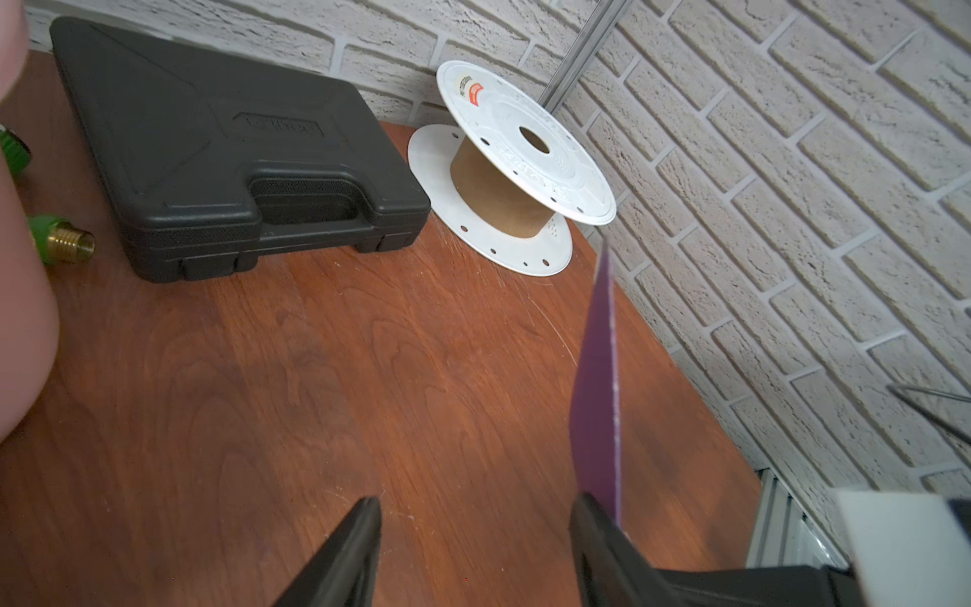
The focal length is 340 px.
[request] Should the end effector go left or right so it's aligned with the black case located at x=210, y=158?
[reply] Left
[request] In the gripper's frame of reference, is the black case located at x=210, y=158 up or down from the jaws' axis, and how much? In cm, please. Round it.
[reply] Up 7 cm
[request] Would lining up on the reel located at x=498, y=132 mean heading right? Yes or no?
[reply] Yes
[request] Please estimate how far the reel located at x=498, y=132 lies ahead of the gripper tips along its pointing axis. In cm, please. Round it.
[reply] 40 cm
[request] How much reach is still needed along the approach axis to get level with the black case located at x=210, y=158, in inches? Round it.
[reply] 8 in
